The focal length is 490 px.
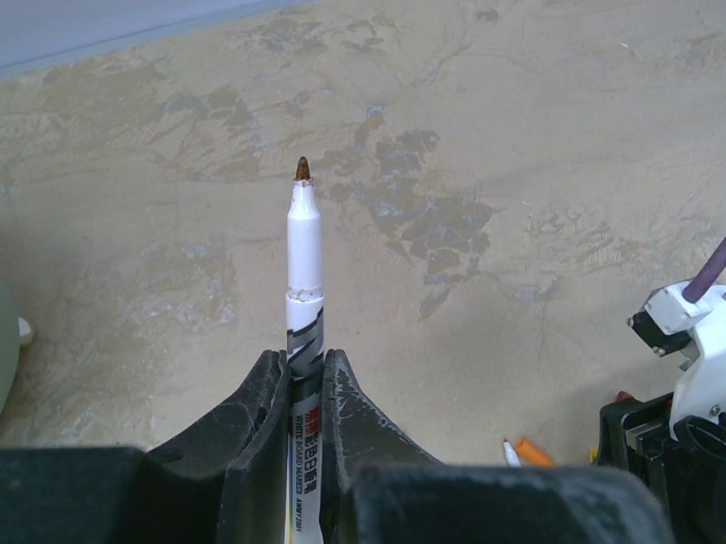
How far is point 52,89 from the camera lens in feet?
1.453

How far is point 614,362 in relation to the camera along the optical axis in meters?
0.400

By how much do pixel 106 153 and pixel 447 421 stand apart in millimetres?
369

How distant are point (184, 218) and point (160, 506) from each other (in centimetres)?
40.4

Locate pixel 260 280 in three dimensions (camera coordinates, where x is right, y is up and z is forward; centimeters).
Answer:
(-8.5, -0.7, 40.1)

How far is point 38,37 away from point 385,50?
1.082ft

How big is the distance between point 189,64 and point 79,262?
8.36 inches

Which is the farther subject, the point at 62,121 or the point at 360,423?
the point at 62,121

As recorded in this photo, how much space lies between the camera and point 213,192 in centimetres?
42.2

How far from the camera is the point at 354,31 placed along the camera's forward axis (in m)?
0.483

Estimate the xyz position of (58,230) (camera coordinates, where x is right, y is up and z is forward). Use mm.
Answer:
(-259, 36, 403)

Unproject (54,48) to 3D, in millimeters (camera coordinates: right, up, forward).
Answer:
(-297, 215, 455)

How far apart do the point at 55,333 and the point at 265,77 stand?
0.955 feet

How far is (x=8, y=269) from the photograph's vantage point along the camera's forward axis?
0.390 meters

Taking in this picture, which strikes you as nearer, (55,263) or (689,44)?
(55,263)

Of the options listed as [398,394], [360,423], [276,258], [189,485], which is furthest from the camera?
[276,258]

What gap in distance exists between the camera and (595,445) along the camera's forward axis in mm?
379

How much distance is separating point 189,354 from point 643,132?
0.448 metres

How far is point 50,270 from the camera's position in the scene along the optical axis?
392 millimetres

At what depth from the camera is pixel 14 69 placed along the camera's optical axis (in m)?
0.448

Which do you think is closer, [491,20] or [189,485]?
[189,485]

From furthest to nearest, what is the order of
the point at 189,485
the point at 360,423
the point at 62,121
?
1. the point at 62,121
2. the point at 360,423
3. the point at 189,485

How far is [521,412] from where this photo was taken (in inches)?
15.10
